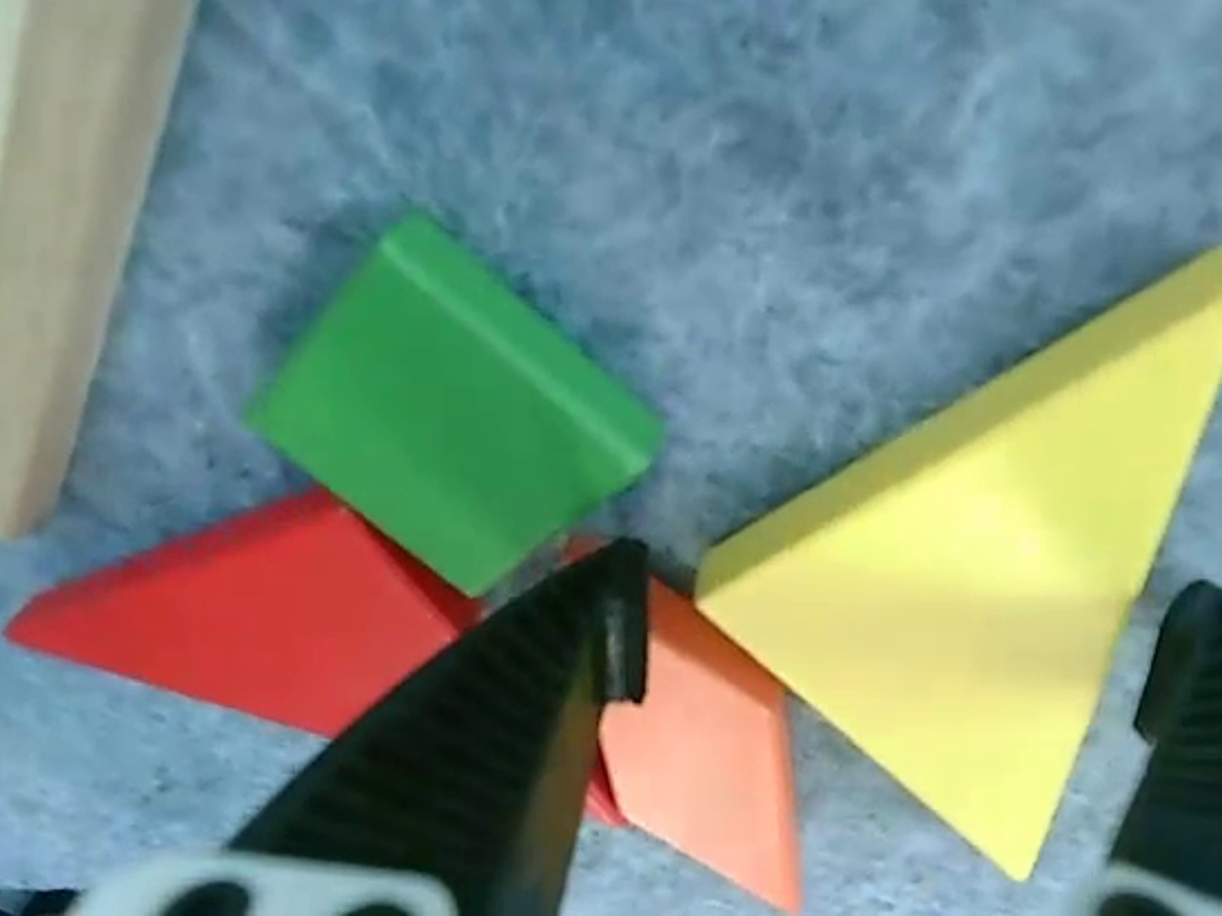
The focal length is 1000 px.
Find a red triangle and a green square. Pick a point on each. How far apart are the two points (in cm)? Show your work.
Red triangle: pixel (282, 615), depth ≈ 13.2 cm
Green square: pixel (431, 400), depth ≈ 10.7 cm
Offset across the image ≈ 3.9 cm
Depth offset = 13.2 − 10.7 = 2.5 cm
Total distance = √(offset across the image² + depth offset²) = √(3.9² + 2.5²) = 4.6 cm
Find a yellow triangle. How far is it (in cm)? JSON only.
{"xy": [939, 595], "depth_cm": 11.3}
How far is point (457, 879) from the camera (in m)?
0.08
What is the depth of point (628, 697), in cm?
11.2
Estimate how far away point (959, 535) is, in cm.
10.8
